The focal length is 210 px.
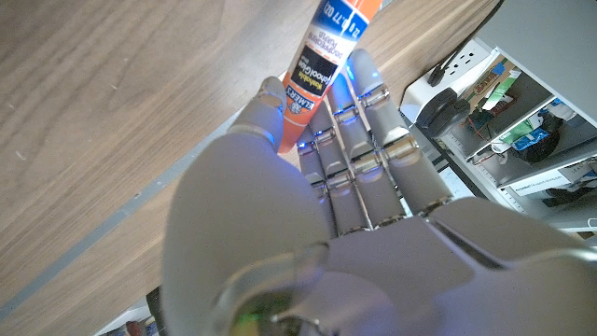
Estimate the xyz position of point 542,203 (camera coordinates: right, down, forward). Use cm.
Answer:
(186.7, 18.1, 158.9)

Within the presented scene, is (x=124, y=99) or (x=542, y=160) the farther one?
(x=542, y=160)

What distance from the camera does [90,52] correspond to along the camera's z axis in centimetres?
12.6

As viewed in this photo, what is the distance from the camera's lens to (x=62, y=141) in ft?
0.512

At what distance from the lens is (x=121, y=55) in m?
0.135

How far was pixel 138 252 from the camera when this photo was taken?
343mm

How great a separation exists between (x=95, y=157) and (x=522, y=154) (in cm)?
230.6

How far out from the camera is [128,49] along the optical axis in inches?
5.28

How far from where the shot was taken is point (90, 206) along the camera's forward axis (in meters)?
0.217

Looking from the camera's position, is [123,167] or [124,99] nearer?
[124,99]

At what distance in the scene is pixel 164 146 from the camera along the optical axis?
207mm

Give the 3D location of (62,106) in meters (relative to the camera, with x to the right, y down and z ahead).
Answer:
(-0.160, -0.044, 0.140)

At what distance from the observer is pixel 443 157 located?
1819mm

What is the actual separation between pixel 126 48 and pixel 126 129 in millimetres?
66

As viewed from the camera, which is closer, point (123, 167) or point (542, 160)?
point (123, 167)

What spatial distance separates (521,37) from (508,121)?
0.787 metres

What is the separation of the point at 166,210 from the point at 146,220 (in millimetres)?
28
